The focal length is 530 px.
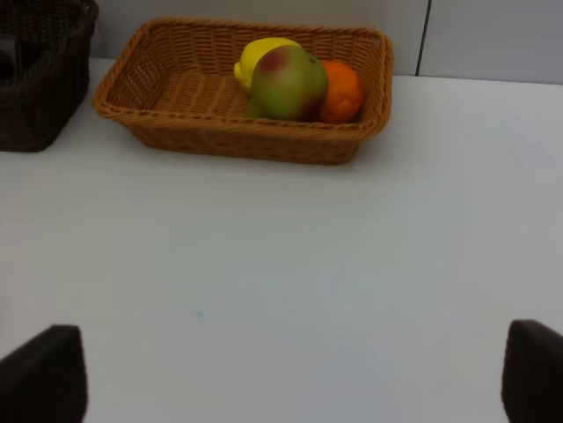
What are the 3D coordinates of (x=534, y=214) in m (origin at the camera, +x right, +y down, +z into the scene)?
(0.242, 0.002, 0.522)

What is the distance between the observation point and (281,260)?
0.487 metres

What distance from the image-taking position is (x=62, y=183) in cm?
56.0

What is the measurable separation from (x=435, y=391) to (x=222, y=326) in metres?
0.172

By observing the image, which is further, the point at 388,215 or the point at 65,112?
the point at 65,112

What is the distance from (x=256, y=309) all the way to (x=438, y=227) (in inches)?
7.59

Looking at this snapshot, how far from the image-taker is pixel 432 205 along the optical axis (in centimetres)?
53.1

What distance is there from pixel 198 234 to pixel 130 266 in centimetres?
6.8

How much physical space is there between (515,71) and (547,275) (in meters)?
0.299

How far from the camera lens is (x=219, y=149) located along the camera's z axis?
574 mm

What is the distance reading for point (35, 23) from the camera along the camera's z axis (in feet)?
2.154

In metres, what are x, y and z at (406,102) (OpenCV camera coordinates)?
(0.148, -0.132, 0.648)

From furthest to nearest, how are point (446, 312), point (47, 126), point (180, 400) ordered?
point (47, 126) → point (446, 312) → point (180, 400)

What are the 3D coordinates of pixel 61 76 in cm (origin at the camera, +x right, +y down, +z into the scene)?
(-24.1, -14.8, 58.7)

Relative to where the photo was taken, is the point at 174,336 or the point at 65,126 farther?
the point at 65,126

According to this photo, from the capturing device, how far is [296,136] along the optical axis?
51.6cm

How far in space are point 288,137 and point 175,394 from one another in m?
0.254

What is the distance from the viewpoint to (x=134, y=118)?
0.532m

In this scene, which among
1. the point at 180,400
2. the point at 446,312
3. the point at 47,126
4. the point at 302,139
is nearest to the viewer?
the point at 180,400

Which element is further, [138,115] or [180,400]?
[138,115]

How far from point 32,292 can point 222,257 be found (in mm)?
165

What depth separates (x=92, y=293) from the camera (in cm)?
46.6

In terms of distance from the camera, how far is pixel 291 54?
545 millimetres
